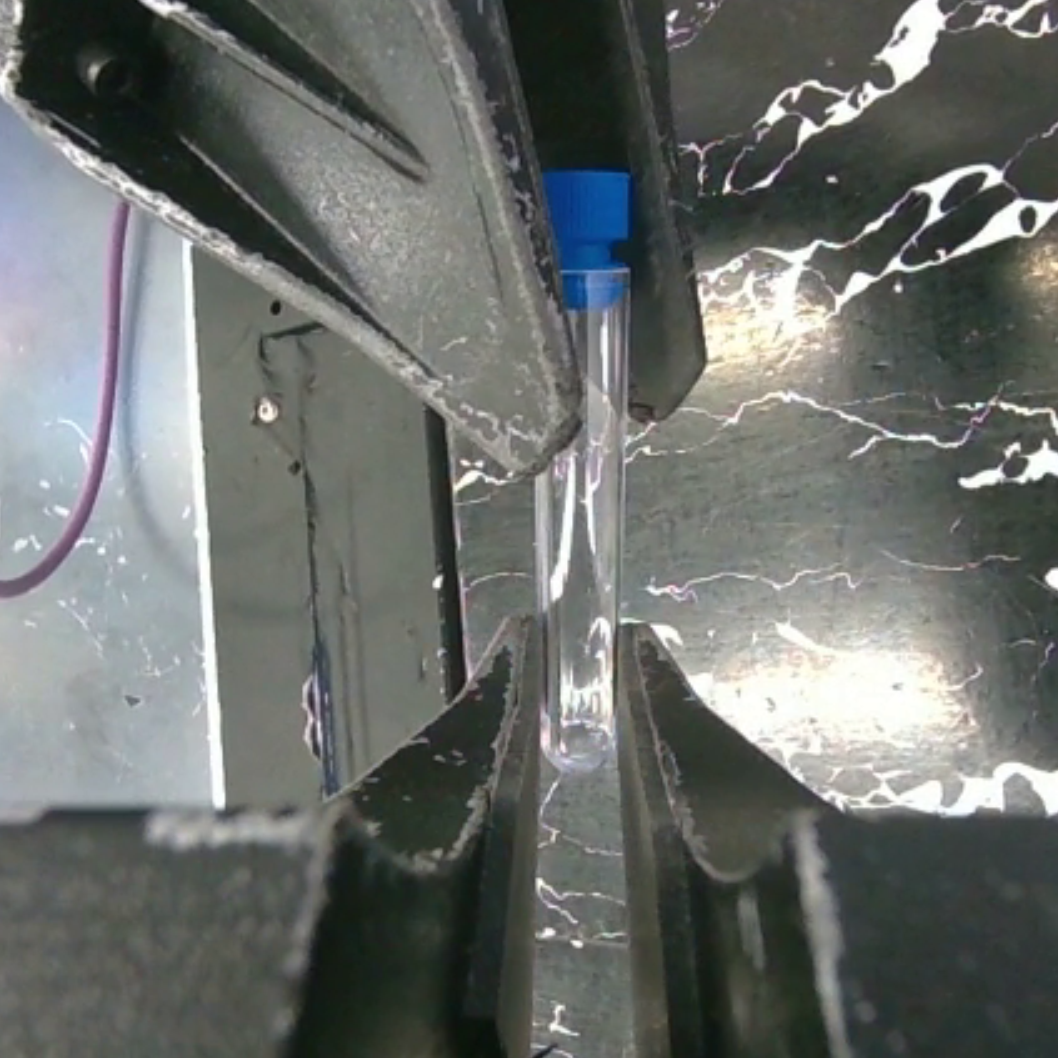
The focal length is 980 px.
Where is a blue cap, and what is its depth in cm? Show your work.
Pixel: (591, 201)
Endpoints: (586, 171), (586, 268)
Apparent span = 268 - 171 = 97 px
True span ~ 1.2 cm
Distance = focal length * true span / apparent span = 980 * 1.2 / 97 = 12.1 cm
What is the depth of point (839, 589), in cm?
28.8
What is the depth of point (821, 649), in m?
0.291
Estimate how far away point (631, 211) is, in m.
0.131
